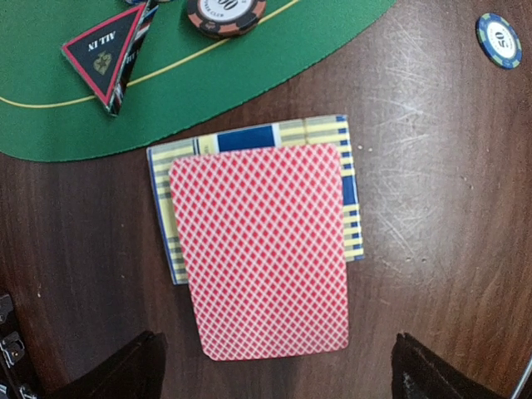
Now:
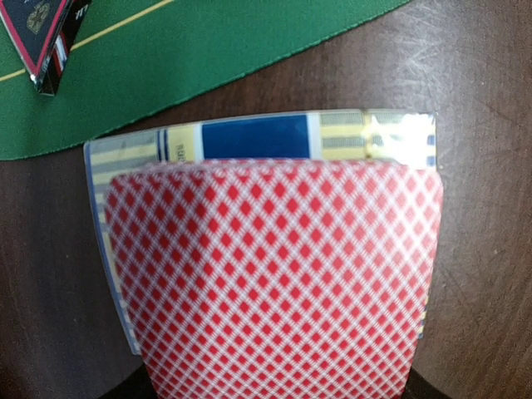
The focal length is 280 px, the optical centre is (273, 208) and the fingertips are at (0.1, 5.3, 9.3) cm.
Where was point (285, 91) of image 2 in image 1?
[266, 111]
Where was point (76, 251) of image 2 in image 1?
[129, 220]
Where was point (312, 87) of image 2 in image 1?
[283, 107]
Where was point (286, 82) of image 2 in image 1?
[267, 106]
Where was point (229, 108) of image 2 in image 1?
[233, 123]
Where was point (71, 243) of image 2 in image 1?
[127, 214]
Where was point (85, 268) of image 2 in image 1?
[136, 232]
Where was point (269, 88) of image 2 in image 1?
[257, 110]
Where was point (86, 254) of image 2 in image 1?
[138, 221]
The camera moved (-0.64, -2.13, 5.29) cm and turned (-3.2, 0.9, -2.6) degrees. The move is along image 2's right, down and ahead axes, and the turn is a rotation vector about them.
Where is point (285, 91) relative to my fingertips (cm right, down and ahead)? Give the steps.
In image 1: (266, 111)
Lens distortion: small
Without the rotation = (266, 111) rotated by (3.2, -0.9, 2.6) degrees = (266, 93)
Disparity in x = 266 - 285 = -19 px
Pixels from centre = 266 - 273 = -7 px
Depth = (focal length · move right - pixels from centre · move ahead) / disparity = (280 · (-0.64) - (-7) · 5.29) / (-19) = (-179.2 - (-37.03)) / (-19) = -142.17 / (-19) = 7.5 cm
Right of the camera ≈ 0.3 cm
Down from the camera ≈ -3.3 cm
Offset = (right, down, depth) - fingertips = (0.3, -3.3, 7.5) - (0.1, 5.3, 9.3) = (0.2, -8.6, -1.8) cm
Is that point where the fingertips would close? no
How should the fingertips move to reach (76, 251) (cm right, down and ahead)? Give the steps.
In image 1: (129, 220)
Lens distortion: too large to triangulate
Depth ≈ 8.8 cm
Right of the camera ≈ -7.6 cm
Down from the camera ≈ 1.7 cm
Offset = (right, down, depth) - fingertips = (-7.6, 1.7, 8.8) - (0.1, 5.3, 9.3) = (-7.7, -3.6, -0.5) cm
Is that point where the fingertips would close? no
